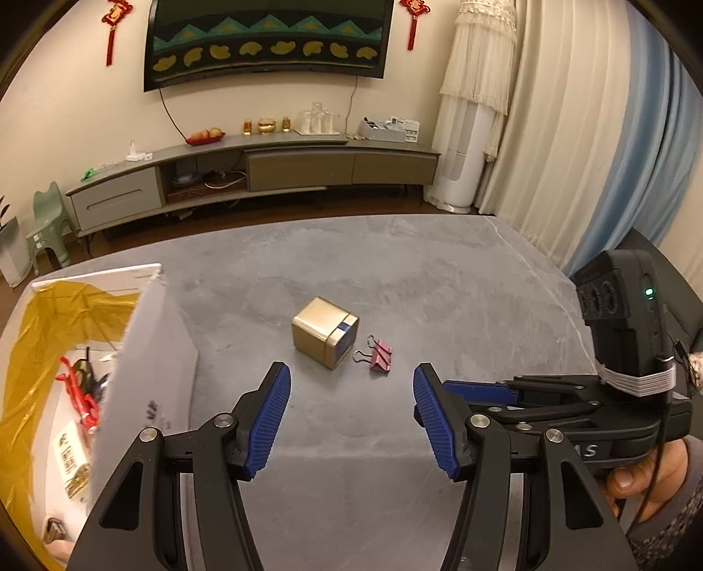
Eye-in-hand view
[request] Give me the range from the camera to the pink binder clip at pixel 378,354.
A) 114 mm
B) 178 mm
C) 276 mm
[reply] C)
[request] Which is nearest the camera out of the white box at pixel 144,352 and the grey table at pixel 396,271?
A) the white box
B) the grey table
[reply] A)
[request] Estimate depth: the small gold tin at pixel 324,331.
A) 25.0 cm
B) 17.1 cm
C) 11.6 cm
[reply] A)
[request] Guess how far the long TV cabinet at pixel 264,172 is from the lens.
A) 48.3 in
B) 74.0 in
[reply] A)
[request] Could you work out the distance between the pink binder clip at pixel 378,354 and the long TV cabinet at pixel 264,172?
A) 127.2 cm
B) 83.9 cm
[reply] A)
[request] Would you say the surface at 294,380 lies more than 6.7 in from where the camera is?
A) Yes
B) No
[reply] A)
